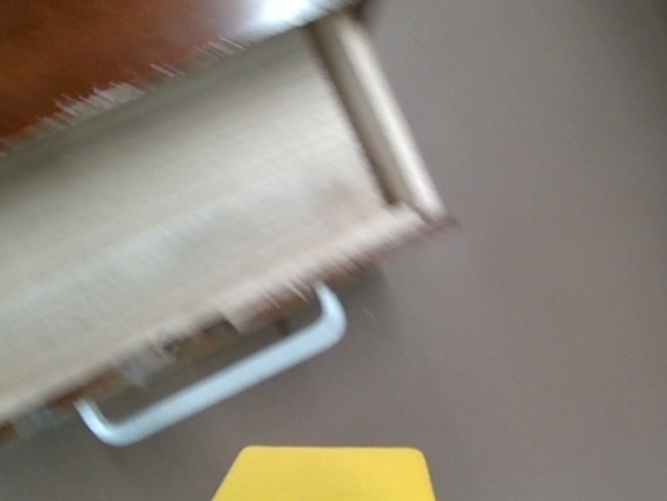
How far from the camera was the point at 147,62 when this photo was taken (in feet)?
1.09

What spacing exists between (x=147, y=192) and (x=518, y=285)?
32.4cm

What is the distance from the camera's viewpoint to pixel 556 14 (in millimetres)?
584

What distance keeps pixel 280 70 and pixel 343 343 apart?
9.15 inches

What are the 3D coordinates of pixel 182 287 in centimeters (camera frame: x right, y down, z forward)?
(-9.5, 2.4, 41.4)

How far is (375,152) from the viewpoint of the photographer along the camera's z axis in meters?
0.42

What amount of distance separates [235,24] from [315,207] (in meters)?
0.13

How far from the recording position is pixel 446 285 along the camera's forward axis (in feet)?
1.83

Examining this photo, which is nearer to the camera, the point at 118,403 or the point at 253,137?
the point at 253,137

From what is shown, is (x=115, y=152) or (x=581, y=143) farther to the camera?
(x=581, y=143)

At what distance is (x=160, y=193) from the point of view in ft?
1.36

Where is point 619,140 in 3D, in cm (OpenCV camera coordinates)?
(26.1, -10.0, 58.2)

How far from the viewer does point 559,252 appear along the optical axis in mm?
570

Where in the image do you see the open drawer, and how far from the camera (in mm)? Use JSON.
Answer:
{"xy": [137, 248], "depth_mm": 412}

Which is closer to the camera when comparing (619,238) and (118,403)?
(118,403)

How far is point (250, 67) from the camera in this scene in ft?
1.39

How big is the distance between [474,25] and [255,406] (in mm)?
381

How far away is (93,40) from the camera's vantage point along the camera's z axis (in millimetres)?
330
